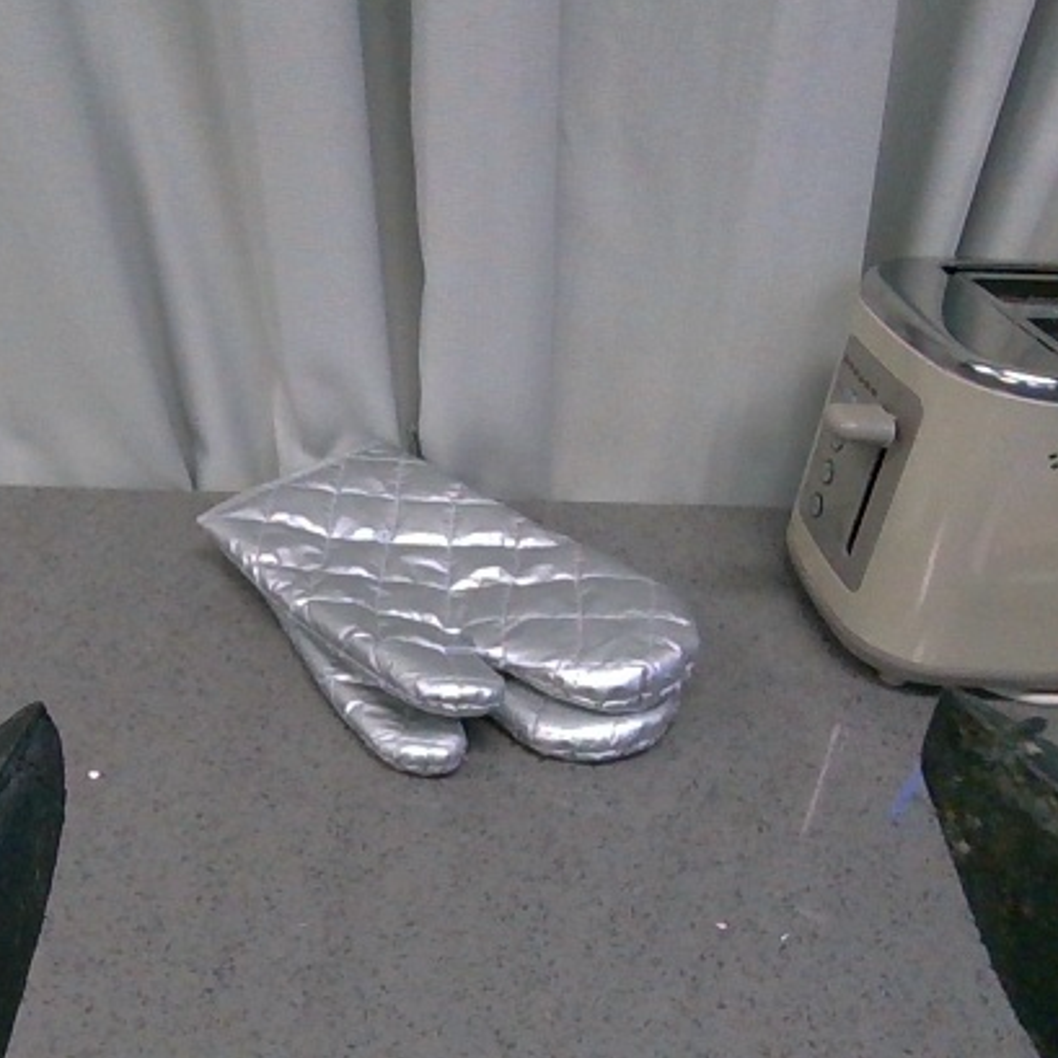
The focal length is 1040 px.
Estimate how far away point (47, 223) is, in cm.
60.0
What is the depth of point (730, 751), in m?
0.499
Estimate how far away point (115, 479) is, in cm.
69.4
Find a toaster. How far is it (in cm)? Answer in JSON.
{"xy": [1002, 516], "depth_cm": 47.0}
